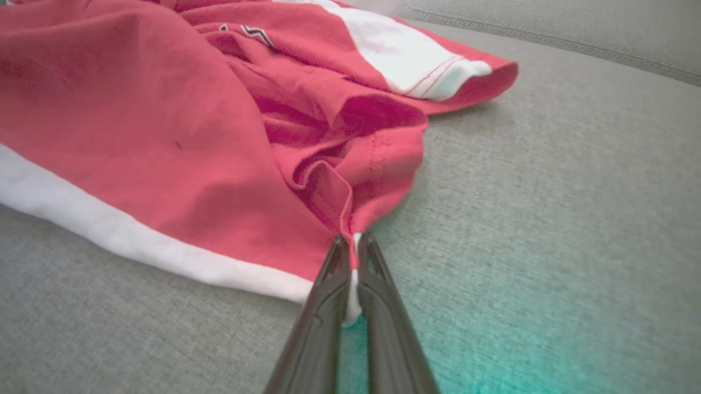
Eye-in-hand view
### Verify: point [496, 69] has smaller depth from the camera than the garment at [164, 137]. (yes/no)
No.

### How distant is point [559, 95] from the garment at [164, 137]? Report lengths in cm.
Approx. 21.0 centimetres.

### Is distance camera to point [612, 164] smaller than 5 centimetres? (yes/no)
No.

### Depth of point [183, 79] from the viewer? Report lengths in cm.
Approx. 9.8 centimetres.

